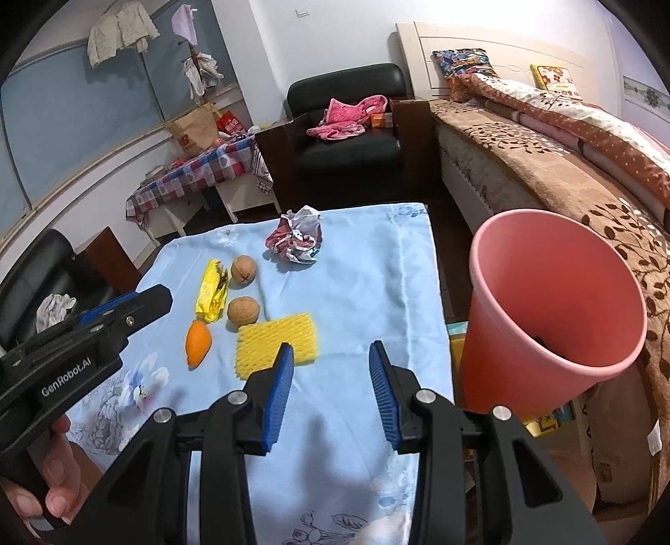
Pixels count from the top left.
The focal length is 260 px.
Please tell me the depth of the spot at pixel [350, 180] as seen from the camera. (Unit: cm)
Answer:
126.4 cm
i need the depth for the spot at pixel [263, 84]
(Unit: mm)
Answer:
1397 mm
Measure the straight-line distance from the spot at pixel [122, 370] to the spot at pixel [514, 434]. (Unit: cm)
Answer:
42.0 cm
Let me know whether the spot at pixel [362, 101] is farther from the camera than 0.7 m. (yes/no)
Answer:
Yes
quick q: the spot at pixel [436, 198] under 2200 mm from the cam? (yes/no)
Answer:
Yes
